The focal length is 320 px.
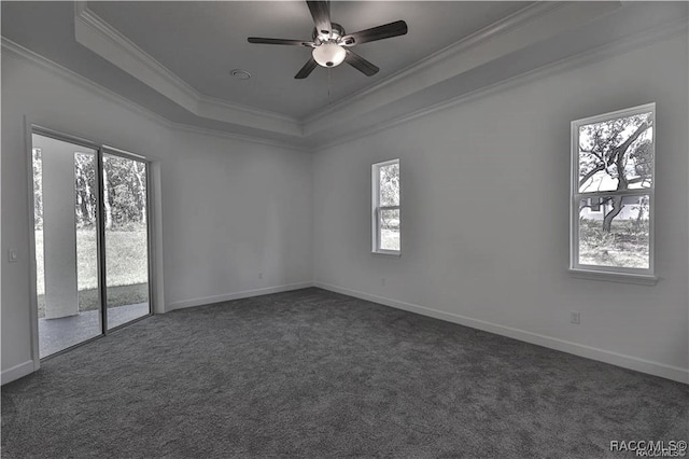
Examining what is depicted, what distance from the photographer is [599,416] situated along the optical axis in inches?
83.3

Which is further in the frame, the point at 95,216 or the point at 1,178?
the point at 95,216

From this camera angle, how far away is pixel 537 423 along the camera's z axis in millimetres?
2053

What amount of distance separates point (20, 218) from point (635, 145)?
5354 millimetres

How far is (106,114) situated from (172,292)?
250cm

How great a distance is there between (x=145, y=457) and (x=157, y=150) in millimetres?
3970

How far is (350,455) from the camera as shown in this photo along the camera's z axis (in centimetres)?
180

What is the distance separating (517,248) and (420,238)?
127cm

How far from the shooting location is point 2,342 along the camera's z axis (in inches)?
103

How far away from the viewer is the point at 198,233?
5.09 metres

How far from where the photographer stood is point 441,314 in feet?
13.9

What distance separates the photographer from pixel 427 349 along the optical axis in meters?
3.27

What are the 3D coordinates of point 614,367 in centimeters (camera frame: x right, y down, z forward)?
(234, 120, 281)

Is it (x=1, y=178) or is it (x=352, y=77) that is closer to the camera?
(x=1, y=178)

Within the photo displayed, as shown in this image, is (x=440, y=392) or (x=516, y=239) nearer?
(x=440, y=392)

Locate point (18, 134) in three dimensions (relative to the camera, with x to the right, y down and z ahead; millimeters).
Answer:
(-2791, -817, 2777)

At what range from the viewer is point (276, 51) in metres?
3.38

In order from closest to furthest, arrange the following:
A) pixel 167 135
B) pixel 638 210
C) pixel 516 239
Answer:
pixel 638 210, pixel 516 239, pixel 167 135

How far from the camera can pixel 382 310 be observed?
4699 mm

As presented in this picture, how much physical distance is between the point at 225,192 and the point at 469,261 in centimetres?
391

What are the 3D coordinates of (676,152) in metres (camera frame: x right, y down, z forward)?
(2.62, -0.61, 2.56)

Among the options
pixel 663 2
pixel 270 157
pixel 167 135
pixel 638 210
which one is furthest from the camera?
pixel 270 157

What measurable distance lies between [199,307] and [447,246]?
147 inches
